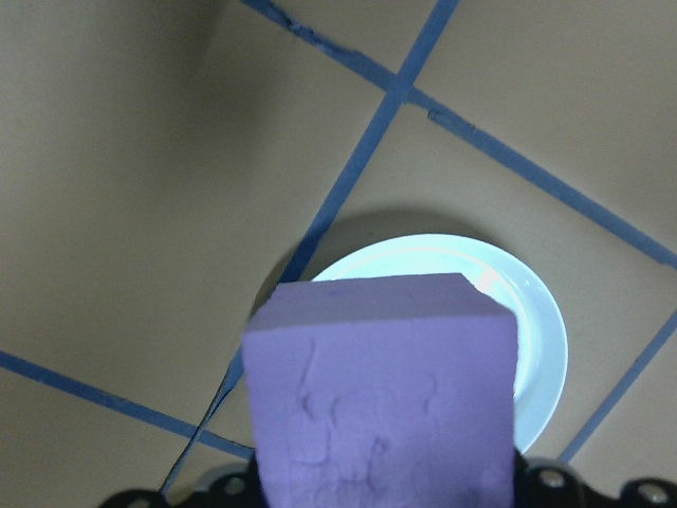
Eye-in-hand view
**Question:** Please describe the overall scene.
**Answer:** A purple block is held close to the camera at the bottom of the view, with dark gripper parts visible on either side of it. Behind the block, a pale, round plate rests on a beige surface. Strips of blue tape cross the surface and divide it into sections.

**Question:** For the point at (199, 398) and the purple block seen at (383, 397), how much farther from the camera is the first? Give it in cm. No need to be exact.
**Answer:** 19 cm

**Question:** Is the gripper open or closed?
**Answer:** The gripper appears to be closed around a purple block.

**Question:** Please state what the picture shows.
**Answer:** The picture shows a purple block held by a gripper above a pale, round plate on a beige surface marked with blue tape.

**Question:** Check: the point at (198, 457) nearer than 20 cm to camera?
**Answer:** nope

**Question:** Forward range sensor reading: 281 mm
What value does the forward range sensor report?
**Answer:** 281 mm

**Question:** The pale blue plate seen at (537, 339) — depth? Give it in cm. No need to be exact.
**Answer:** 31 cm

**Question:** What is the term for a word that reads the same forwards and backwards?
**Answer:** A palindrome

